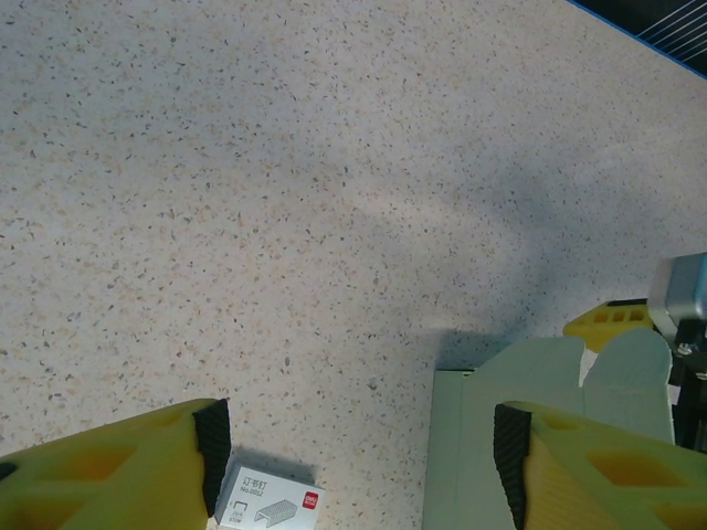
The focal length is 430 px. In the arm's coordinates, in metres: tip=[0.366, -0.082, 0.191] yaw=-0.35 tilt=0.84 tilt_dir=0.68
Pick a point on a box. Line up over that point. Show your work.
Box: at (256, 499)
Going straight down, the gripper lands at: (208, 383)
Gap right in the picture ≈ 0.028 m
Gap up in the picture ≈ -0.062 m
Picture right, in the arm's axes = (cos(yaw), sin(yaw)) = (cos(-0.35), sin(-0.35)) = (0.939, -0.343)
Picture up, in the arm's axes = (-sin(yaw), cos(yaw)) = (0.343, 0.939)
Move = gap right · picture right + gap up · picture up = 0.028 · (0.939, -0.343) + (-0.062) · (0.343, 0.939) = (0.005, -0.068) m
Target = tip + move = (0.366, -0.082) + (0.005, -0.068) = (0.371, -0.150) m
Length of the move = √(0.005² + (-0.068)²) = 0.068 m
Lined up to begin with (within 0.02 m)? 0.068 ≥ 0.02, so no
